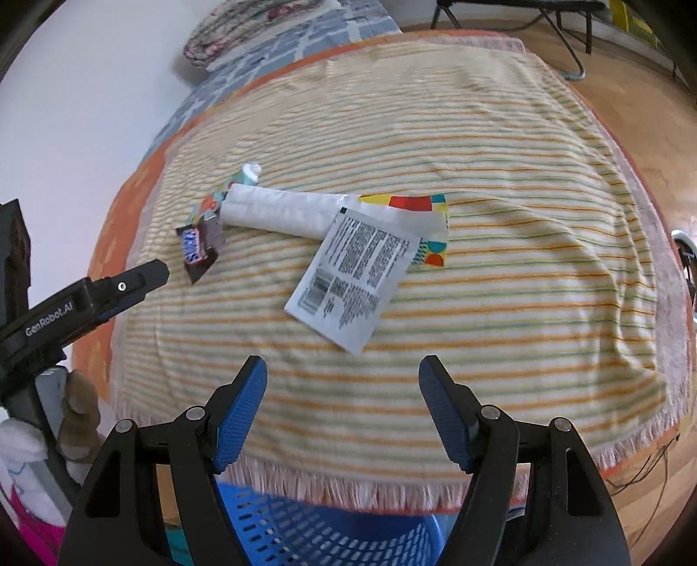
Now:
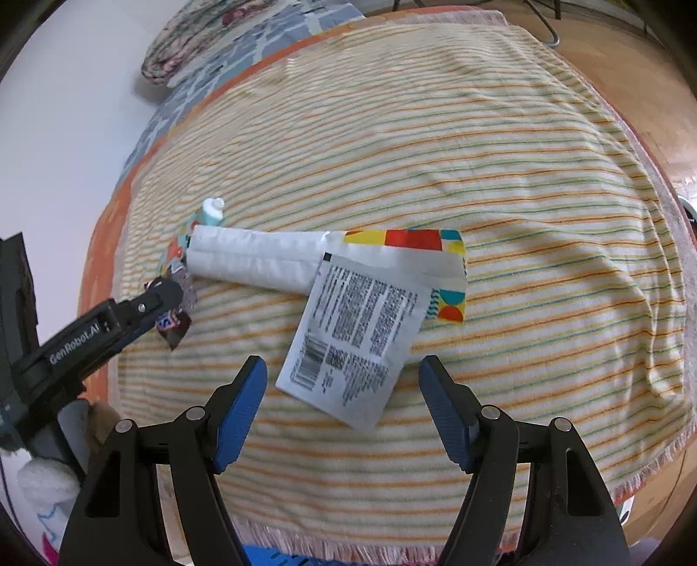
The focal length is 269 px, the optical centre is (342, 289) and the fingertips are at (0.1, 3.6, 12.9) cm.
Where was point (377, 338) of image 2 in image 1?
[374, 272]
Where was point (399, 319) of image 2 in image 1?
[393, 259]
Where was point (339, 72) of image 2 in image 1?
[371, 78]
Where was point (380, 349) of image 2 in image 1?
[375, 281]
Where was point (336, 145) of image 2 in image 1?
[361, 135]
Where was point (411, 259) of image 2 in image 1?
[408, 216]
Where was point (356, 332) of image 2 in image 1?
[358, 267]
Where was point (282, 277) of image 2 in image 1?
[304, 224]
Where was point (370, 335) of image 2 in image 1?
[369, 270]
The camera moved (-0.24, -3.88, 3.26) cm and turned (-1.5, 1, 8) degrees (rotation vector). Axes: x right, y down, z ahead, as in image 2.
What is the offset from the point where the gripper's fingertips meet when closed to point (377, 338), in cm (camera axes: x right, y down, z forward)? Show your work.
In image 1: (374, 272)
Lens distortion: small
Corrected for the turn = (374, 272) rotated by (1.5, -1, -8) degrees = (366, 261)
Parallax in y = 261 - 338 = -77 px
Pixels from centre = 261 - 289 = -28 px
Depth = (focal length × move down - pixels from centre × move ahead) / parallax = (269 × (-3.88) - (-28) × 3.26) / (-77) = (-1043.72 - (-91.28)) / (-77) = -952.44 / (-77) = 12.4 cm
Right of the camera = (x - centre x) × depth / focal length = (377 - 342) × 12.4 / 269 = 1.6 cm
Down from the camera = (y - centre y) × depth / focal length = (338 - 289) × 12.4 / 269 = 2.3 cm
From the fingertips = (right, down, depth) - fingertips = (1.6, 2.3, 12.4) - (0.1, 3.6, 12.9) = (1.5, -1.3, -0.5) cm
Between the fingers? maybe
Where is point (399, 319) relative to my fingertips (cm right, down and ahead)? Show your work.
In image 1: (393, 259)
Lens distortion: small
Corrected for the turn = (393, 259) rotated by (1.5, -1, -8) degrees = (383, 245)
Parallax in y = 245 - 319 = -74 px
Pixels from centre = 245 - 289 = -44 px
Depth = (focal length × move down - pixels from centre × move ahead) / parallax = (269 × (-3.88) - (-44) × 3.26) / (-74) = (-1043.72 - (-143.44)) / (-74) = -900.28 / (-74) = 12.2 cm
Right of the camera = (x - centre x) × depth / focal length = (399 - 342) × 12.2 / 269 = 2.6 cm
Down from the camera = (y - centre y) × depth / focal length = (319 - 289) × 12.2 / 269 = 1.4 cm
From the fingertips = (right, down, depth) - fingertips = (2.6, 1.4, 12.2) - (0.1, 3.6, 12.9) = (2.5, -2.2, -0.7) cm
Between the fingers? no
